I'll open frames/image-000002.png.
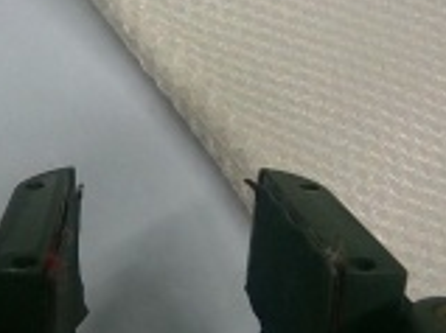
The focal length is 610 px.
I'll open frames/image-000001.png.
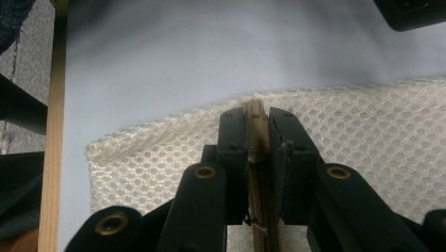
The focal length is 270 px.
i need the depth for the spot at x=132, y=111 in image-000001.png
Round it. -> 5 in
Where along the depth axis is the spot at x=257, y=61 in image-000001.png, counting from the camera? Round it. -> 5 in
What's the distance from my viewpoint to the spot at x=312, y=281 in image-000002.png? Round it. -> 3 in
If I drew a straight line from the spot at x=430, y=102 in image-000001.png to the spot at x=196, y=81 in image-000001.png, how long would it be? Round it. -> 4 in
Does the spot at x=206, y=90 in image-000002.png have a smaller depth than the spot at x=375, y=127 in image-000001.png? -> No
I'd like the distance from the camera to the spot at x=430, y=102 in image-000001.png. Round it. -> 4 in
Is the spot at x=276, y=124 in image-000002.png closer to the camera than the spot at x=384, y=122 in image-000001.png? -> No
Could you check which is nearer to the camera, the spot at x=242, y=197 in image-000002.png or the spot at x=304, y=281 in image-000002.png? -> The spot at x=304, y=281 in image-000002.png
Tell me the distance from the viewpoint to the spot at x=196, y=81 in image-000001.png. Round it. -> 5 in
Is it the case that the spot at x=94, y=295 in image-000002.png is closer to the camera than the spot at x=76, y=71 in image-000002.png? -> Yes
